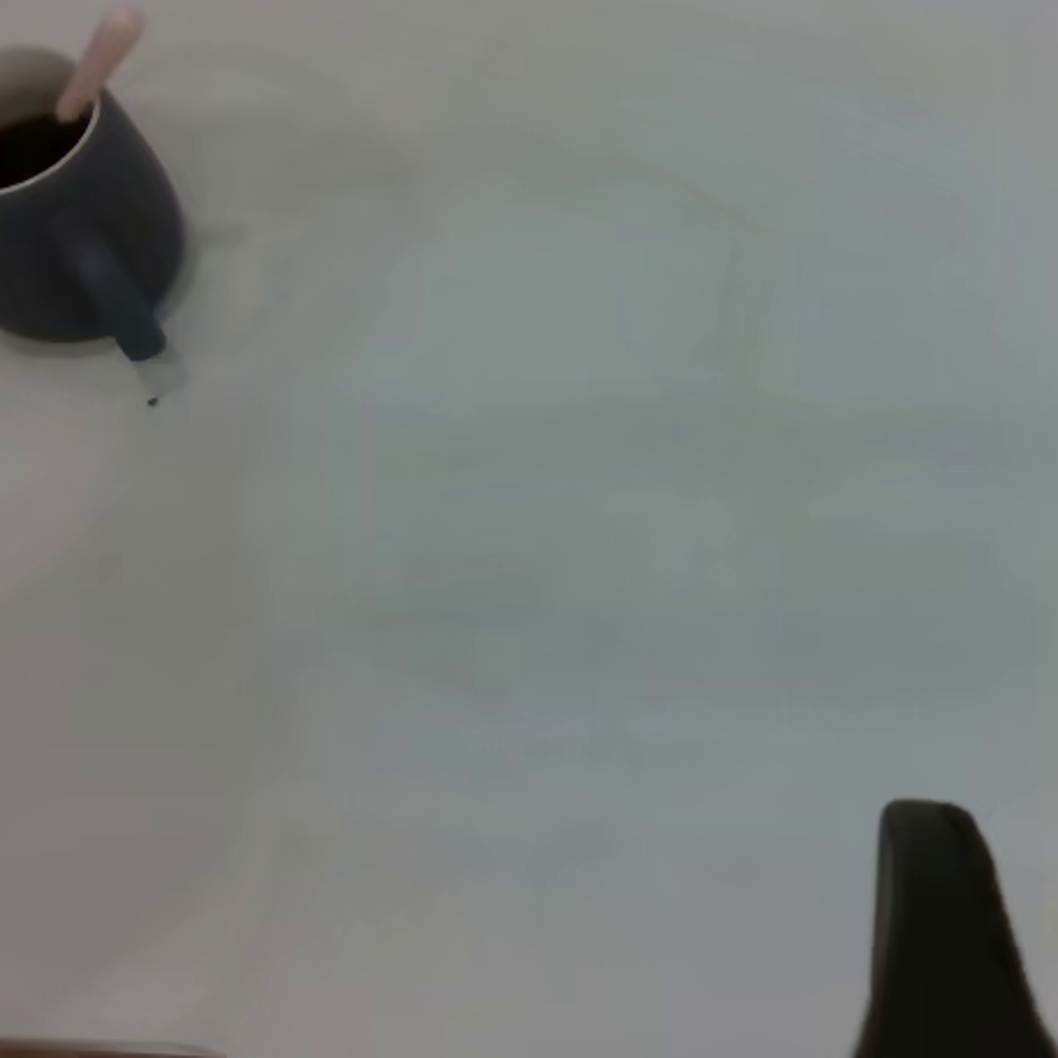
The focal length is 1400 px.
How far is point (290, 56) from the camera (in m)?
0.62
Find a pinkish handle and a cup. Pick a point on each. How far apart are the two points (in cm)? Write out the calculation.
Pinkish handle: pixel (82, 91), depth ≈ 50.6 cm
Cup: pixel (56, 218), depth ≈ 49.3 cm
Offset in the image plane ≈ 4.8 cm
Depth offset = 50.6 - 49.3 = 1.3 cm
Distance = sqrt(offset in the image plane^2 + depth offset^2) = sqrt(4.8^2 + 1.3^2) = 5.0 cm
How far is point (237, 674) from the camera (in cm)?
49.0
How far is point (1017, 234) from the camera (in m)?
0.58
